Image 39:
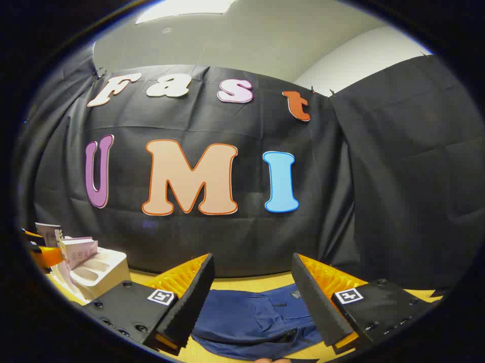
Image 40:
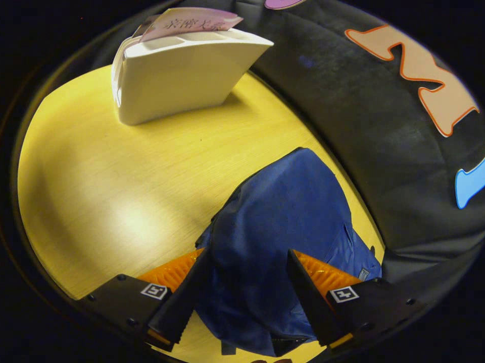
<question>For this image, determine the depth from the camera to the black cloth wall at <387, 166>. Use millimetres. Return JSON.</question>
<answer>{"estimate_mm": 321}</answer>
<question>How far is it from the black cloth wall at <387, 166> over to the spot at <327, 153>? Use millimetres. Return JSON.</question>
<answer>{"estimate_mm": 195}</answer>
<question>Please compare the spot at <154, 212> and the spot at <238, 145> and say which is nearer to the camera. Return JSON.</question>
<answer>{"estimate": "spot at <154, 212>"}</answer>
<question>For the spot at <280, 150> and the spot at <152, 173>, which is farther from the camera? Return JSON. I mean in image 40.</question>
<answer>{"estimate": "spot at <280, 150>"}</answer>
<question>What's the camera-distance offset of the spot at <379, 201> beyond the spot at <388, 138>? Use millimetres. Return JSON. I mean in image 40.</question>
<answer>{"estimate_mm": 132}</answer>
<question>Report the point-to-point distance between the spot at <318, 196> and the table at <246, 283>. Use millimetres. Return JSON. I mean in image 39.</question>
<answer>{"estimate_mm": 585}</answer>
